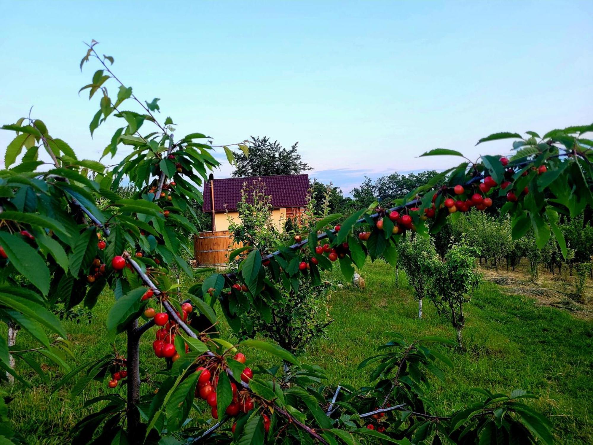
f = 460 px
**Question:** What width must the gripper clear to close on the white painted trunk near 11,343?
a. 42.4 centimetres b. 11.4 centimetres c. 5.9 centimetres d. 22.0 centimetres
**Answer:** c

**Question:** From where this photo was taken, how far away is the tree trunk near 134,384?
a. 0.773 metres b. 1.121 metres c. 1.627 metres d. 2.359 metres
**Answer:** d

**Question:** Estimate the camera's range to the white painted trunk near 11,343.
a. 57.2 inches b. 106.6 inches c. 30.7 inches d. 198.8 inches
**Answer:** d

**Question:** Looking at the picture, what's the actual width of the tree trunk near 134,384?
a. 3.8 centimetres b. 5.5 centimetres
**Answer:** b

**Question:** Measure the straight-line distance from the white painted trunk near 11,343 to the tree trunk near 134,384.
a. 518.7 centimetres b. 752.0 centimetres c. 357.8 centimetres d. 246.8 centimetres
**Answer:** c

